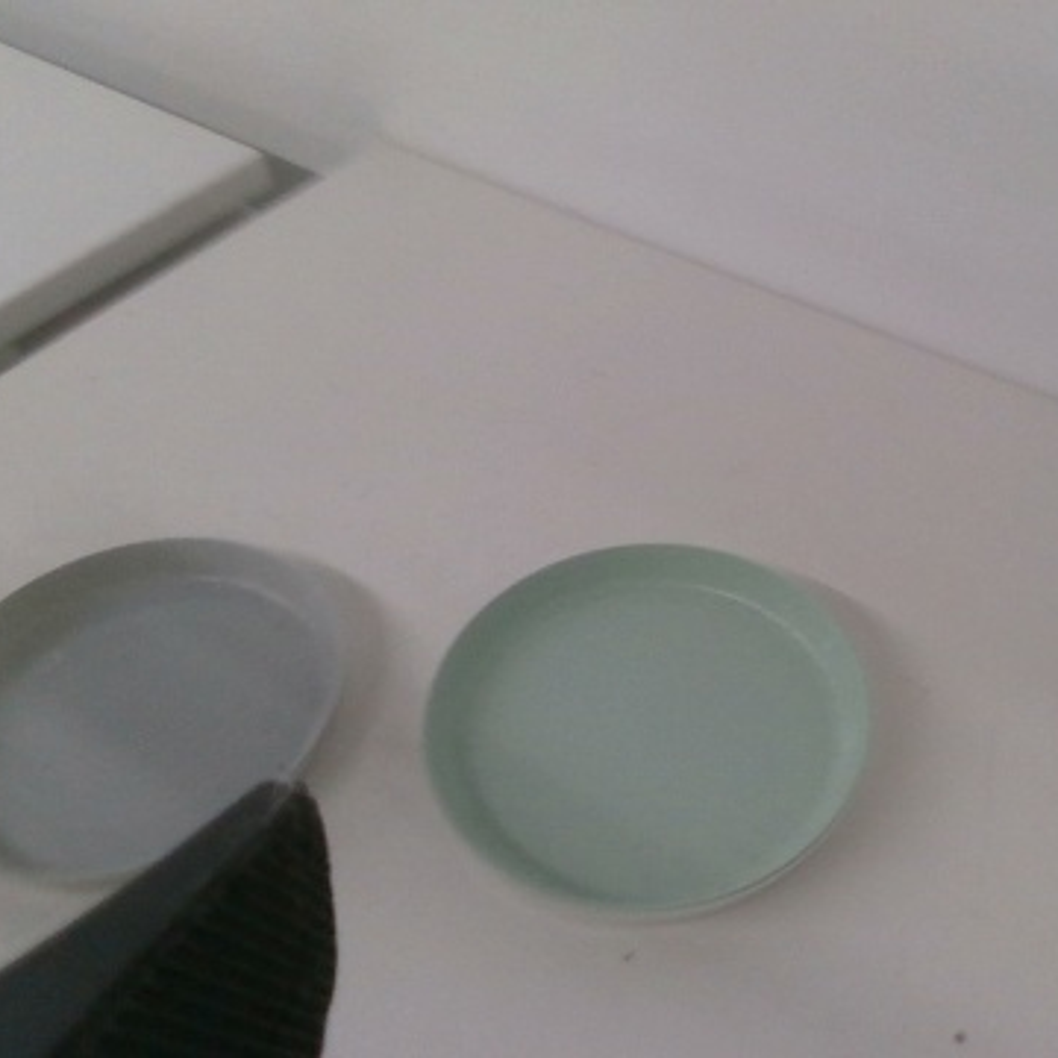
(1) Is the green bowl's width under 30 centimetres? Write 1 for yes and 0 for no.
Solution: 1
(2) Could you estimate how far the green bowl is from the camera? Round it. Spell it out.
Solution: fifty-seven centimetres
